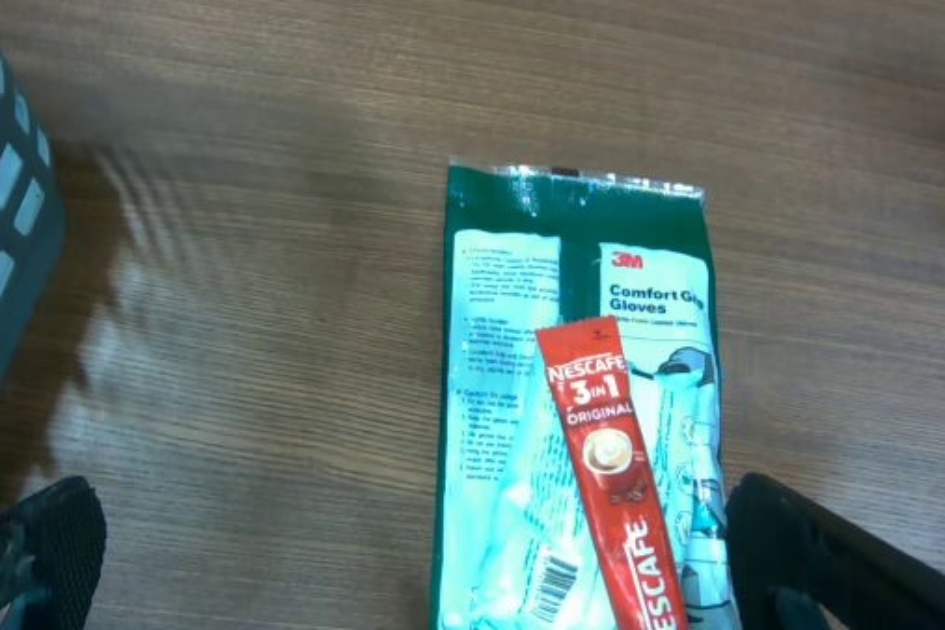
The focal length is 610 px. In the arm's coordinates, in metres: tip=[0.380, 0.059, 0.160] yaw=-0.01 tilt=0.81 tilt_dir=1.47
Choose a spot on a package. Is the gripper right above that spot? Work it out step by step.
Package: at (576, 246)
Going straight down, the gripper lands at: (377, 514)
Error right in the picture: about 0.092 m
Error up in the picture: about 0.122 m
Picture right, in the arm's axes = (cos(yaw), sin(yaw)) = (cos(-0.01), sin(-0.01)) = (1.000, -0.010)
Picture up, in the arm's axes = (-sin(yaw), cos(yaw)) = (0.010, 1.000)
Move = error right * picture right + error up * picture up = 0.092 * (1.000, -0.010) + 0.122 * (0.010, 1.000) = (0.093, 0.121) m
New position = tip + move = (0.380, 0.059) + (0.093, 0.121) = (0.473, 0.180) m
Length of the move = sqrt(0.093^2 + 0.121^2) = 0.153 m
Lined up (within 0.02 m)? 0.153 >= 0.02, so no
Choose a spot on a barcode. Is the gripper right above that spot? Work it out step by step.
Barcode: at (556, 571)
Going straight down, the gripper lands at: (377, 514)
Error right in the picture: about 0.065 m
Error up in the picture: about -0.019 m
Picture right, in the arm's axes = (cos(yaw), sin(yaw)) = (cos(-0.01), sin(-0.01)) = (1.000, -0.010)
Picture up, in the arm's axes = (-sin(yaw), cos(yaw)) = (0.010, 1.000)
Move = error right * picture right + error up * picture up = 0.065 * (1.000, -0.010) + (-0.019) * (0.010, 1.000) = (0.065, -0.020) m
New position = tip + move = (0.380, 0.059) + (0.065, -0.020) = (0.445, 0.039) m
Length of the move = sqrt(0.065^2 + (-0.020)^2) = 0.068 m
Lined up (within 0.02 m)? 0.068 >= 0.02, so no
